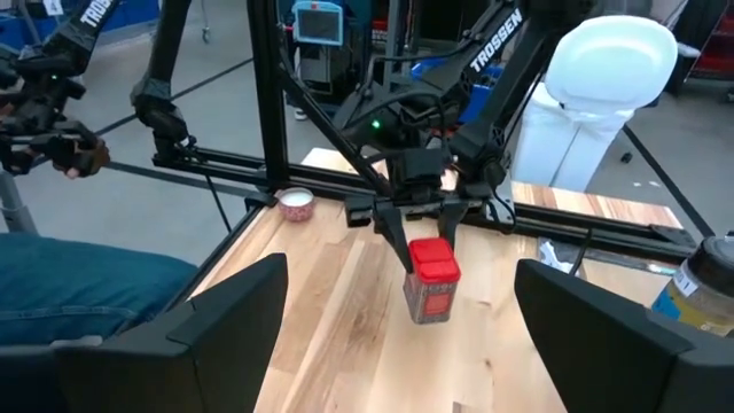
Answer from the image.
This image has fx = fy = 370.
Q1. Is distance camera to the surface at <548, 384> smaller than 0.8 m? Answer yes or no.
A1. yes

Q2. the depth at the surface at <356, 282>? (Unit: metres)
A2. 0.545 m

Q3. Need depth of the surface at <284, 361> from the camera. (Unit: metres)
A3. 0.439 m

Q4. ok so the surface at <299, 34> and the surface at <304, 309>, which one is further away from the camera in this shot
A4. the surface at <299, 34>

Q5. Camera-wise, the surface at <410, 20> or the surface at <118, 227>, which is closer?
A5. the surface at <118, 227>

